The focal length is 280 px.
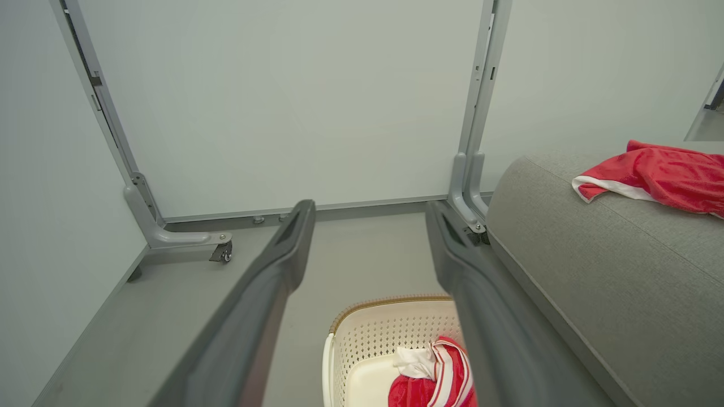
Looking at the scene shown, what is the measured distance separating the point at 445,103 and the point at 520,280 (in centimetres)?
51.8

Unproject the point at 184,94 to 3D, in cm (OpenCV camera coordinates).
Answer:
(-44.6, -25.3, 68.6)

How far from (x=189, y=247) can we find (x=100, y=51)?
518 millimetres

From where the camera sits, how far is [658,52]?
0.845 meters

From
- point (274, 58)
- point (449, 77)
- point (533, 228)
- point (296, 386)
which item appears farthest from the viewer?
point (449, 77)

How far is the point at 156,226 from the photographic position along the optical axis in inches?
28.77

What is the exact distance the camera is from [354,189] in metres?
0.908

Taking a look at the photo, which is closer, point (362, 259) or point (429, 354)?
point (429, 354)

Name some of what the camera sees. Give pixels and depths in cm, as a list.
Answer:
- grey seat (594, 271): 44.9 cm
- cream basket (362, 338): 52.0 cm

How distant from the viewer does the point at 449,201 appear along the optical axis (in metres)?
0.953

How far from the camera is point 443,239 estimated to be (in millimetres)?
88

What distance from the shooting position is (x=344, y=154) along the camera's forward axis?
843 mm

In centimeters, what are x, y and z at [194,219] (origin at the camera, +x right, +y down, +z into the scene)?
(-52.4, 7.6, 86.1)

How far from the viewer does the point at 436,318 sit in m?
0.530

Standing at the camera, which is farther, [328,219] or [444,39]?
[328,219]

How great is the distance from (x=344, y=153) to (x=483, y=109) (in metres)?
0.444

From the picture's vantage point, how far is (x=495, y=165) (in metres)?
0.955

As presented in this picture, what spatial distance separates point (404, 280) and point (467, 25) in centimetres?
69.6
